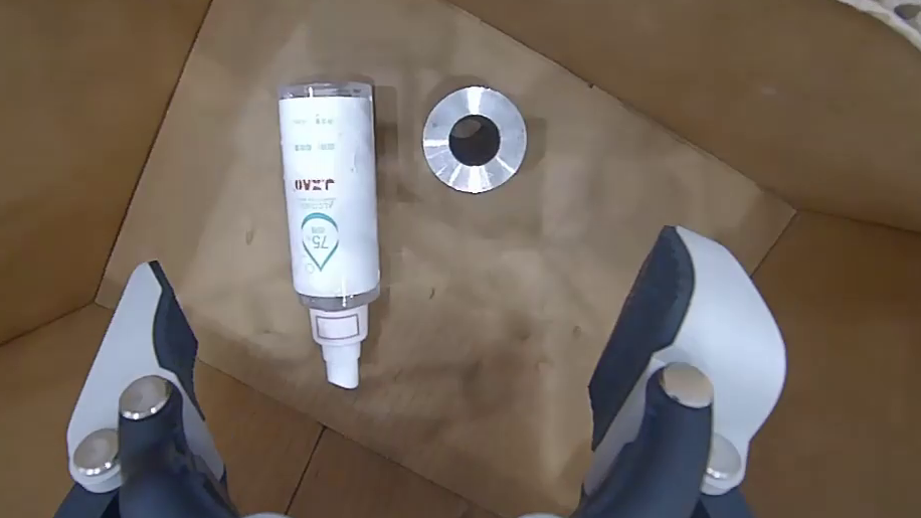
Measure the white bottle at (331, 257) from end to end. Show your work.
Actual size ≈ 13.7 cm
Opposite edges: (325, 82), (337, 387)
Apparent size = sqrt((337 - 325)^2 + (387 - 82)^2) = 305 px
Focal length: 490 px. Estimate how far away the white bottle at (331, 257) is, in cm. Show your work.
Depth = focal length * actual size / apparent size = 490 * 13.7 / 305 = 22.0 cm
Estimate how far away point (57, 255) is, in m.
0.223
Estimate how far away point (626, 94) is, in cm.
20.9
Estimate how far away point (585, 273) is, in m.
0.242
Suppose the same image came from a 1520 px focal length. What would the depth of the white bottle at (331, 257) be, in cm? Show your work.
Depth = focal length * actual size / apparent size = 1520 * 13.7 / 305 = 68.3 cm
